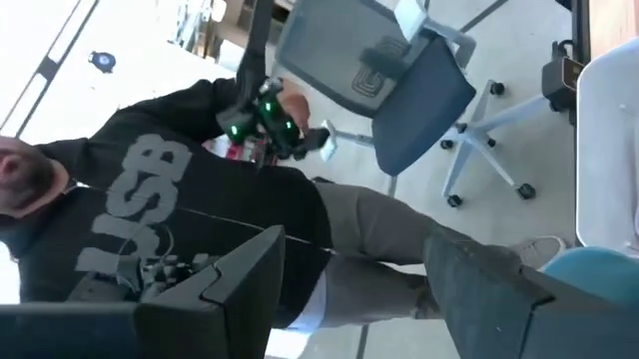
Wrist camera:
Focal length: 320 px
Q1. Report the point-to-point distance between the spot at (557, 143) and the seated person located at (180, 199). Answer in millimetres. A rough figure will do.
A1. 1467

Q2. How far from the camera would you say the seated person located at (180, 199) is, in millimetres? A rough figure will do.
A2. 644

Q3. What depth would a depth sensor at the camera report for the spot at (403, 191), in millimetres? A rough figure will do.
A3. 2241

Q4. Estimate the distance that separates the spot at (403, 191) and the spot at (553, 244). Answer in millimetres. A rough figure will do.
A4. 1103

